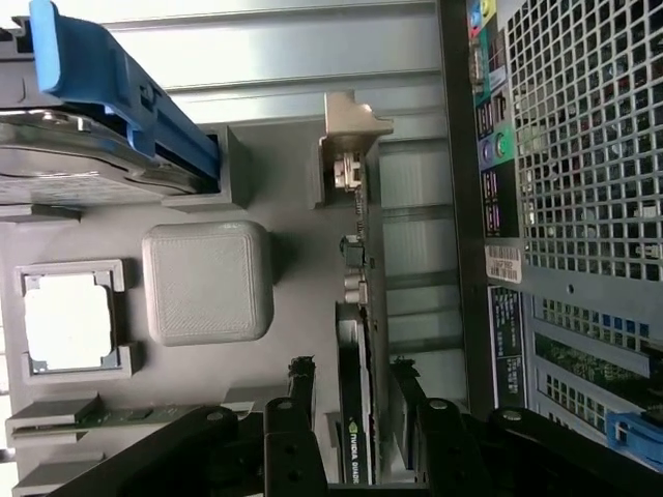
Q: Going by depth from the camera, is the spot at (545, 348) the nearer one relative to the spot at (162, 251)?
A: no
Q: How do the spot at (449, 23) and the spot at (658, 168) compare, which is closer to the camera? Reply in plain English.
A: Looking at the spot at (449, 23) and the spot at (658, 168), what sits nearer the lens is the spot at (658, 168).
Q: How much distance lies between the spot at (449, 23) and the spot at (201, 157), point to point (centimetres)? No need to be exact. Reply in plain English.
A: distance from the spot at (449, 23) to the spot at (201, 157) is roughly 16 cm
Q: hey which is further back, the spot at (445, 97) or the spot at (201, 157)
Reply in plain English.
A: Of the spot at (445, 97) and the spot at (201, 157), the one with the larger depth is the spot at (445, 97).
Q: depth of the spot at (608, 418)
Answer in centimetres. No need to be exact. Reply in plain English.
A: Relative to the camera, the spot at (608, 418) sits at a depth of 13 cm.
